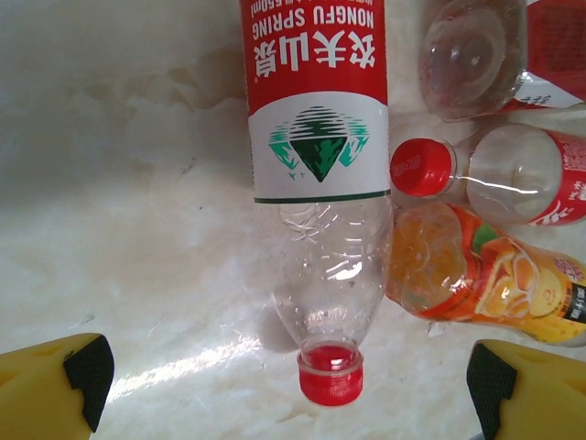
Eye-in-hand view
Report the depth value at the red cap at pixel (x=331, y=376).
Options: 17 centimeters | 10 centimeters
17 centimeters

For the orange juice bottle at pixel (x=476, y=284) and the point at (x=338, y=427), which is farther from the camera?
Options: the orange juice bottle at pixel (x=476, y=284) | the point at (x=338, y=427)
the point at (x=338, y=427)

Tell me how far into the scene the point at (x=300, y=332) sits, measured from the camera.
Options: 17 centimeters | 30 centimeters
17 centimeters

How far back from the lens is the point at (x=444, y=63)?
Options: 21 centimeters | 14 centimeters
21 centimeters

